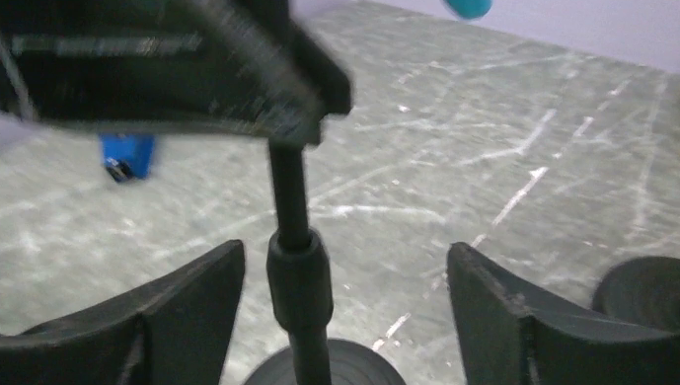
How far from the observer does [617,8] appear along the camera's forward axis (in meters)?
0.525

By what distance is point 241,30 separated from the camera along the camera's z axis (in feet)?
0.346

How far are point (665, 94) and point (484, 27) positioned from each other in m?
0.287

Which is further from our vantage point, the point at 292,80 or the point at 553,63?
the point at 553,63

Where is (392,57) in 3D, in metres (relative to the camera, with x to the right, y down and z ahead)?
(0.077, -0.195, 0.619)

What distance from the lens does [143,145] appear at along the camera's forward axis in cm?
47.3

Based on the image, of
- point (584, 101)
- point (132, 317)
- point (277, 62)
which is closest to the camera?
point (132, 317)

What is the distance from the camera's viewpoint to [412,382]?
0.265 m

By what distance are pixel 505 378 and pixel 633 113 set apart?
1.598 feet

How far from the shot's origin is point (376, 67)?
59.8cm

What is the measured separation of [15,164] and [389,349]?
0.479 meters

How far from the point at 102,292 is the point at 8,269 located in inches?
4.02

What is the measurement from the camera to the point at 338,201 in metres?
0.398

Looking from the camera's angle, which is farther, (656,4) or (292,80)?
(656,4)

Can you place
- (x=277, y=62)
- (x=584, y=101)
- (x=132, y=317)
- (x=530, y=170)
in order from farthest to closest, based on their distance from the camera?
(x=584, y=101) → (x=530, y=170) → (x=277, y=62) → (x=132, y=317)

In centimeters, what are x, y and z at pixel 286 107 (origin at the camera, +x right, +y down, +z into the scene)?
(-1.4, -2.2, 11.2)

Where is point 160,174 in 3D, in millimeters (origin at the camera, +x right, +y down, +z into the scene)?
(-188, -19, 460)

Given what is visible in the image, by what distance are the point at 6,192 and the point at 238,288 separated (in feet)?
1.473

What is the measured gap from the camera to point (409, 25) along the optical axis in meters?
0.705

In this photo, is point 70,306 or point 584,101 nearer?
point 70,306

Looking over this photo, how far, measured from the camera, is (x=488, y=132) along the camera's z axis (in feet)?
1.499

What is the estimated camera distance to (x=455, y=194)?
388mm

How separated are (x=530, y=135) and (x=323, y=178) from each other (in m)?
0.225
